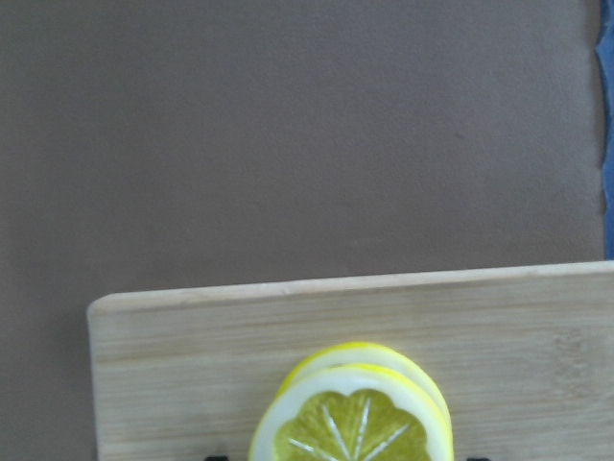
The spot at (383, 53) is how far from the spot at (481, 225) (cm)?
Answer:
Around 7.1cm
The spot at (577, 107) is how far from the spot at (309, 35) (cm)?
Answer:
Around 10.0cm
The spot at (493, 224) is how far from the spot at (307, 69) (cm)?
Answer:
Around 8.7cm
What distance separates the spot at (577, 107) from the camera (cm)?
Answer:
Around 16.0cm
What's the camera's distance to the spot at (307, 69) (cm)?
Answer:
Around 15.9cm
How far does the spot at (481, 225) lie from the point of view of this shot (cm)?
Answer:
Around 16.1cm
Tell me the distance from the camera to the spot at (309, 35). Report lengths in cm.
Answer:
Around 15.9cm
